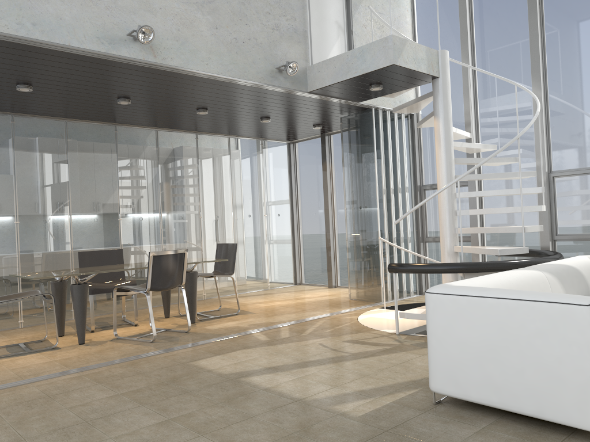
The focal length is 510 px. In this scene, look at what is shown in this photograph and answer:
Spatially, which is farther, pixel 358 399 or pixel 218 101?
pixel 218 101

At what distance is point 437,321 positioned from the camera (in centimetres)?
298

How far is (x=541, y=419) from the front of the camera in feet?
9.06

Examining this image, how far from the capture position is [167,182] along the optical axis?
785 cm

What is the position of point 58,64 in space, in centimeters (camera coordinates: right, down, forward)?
(-217, -143, 468)

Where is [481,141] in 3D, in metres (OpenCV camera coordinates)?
(2.51, -1.07, 6.89)

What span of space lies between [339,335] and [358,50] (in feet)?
9.89

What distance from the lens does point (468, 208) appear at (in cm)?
706

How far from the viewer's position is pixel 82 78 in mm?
5124

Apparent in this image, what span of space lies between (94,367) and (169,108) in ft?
11.5

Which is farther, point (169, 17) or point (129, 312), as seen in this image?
point (129, 312)

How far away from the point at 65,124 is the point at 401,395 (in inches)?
227

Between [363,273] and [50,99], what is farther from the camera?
[363,273]

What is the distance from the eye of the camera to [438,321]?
2967 millimetres

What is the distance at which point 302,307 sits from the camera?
22.8ft

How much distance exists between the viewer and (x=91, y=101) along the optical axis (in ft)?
19.7

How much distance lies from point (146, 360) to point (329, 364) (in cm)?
163

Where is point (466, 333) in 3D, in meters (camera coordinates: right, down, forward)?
(0.95, 0.63, 2.84)

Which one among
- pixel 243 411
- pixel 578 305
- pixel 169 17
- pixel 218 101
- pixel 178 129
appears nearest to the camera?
pixel 578 305

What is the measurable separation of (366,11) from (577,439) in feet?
19.3

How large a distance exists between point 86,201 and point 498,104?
568cm

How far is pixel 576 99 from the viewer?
6.01m

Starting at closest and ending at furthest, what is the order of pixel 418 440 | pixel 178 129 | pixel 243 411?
pixel 418 440 < pixel 243 411 < pixel 178 129
